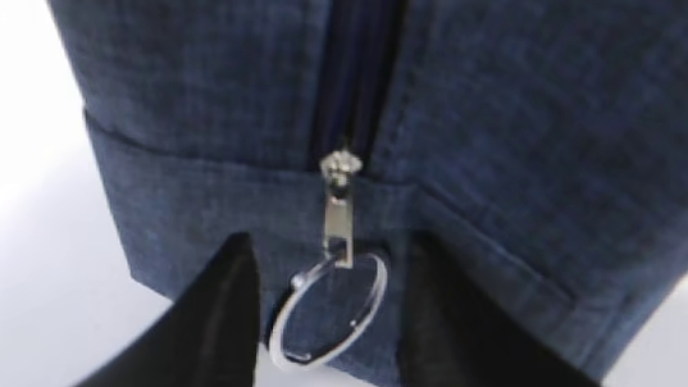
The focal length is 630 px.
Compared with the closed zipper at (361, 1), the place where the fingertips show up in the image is lower.
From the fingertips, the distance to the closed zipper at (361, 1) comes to 5.9 centimeters.
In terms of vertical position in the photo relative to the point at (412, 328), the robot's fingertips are further up.
